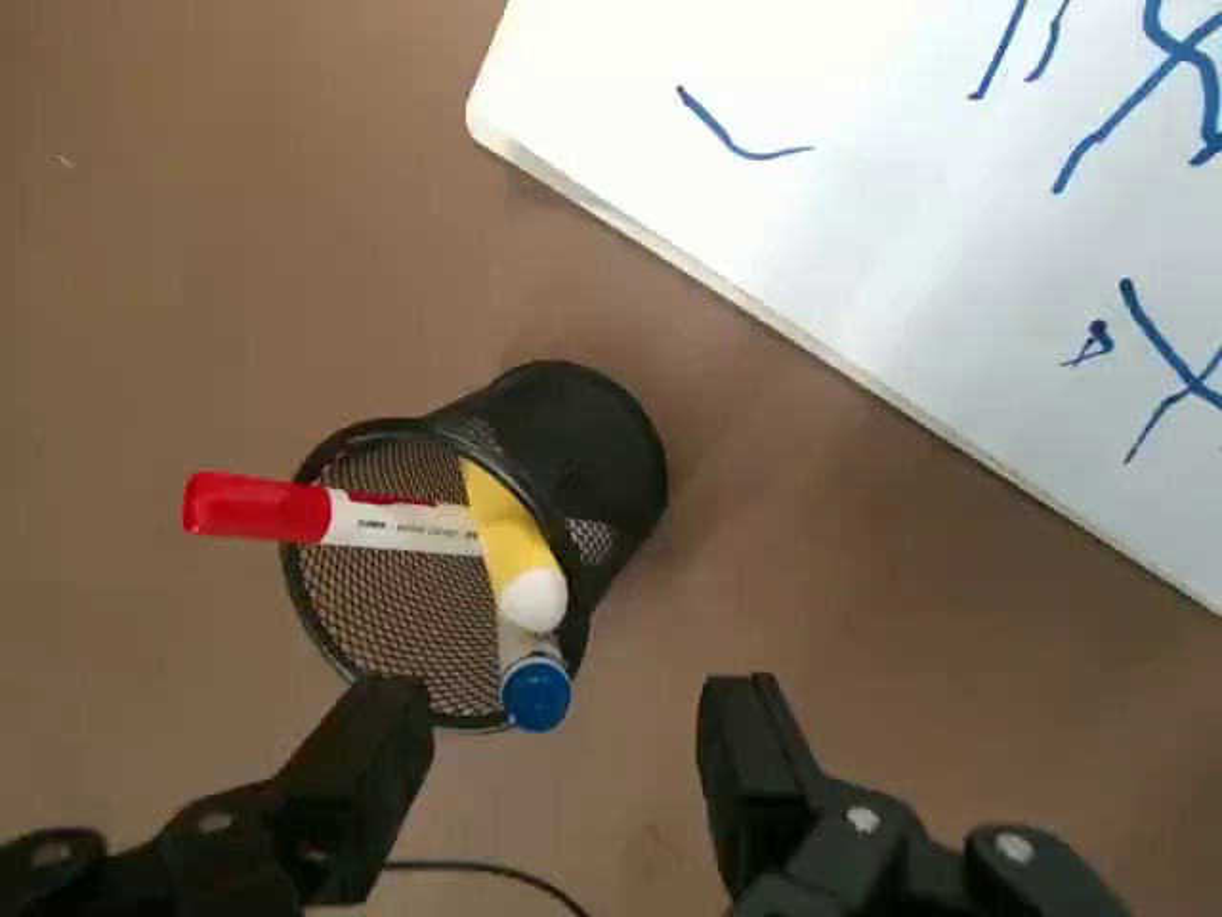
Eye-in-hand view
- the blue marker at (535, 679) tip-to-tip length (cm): 2.1
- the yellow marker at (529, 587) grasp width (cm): 1.4
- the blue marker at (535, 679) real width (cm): 1.5
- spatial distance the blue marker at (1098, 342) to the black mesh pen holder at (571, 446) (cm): 15.3
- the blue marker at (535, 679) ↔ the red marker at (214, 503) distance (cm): 8.4
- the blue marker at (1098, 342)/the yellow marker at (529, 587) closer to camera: yellow marker
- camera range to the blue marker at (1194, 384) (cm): 20.3
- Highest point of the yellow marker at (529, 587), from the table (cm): 11.4
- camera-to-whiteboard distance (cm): 20.5
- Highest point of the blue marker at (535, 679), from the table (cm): 12.3
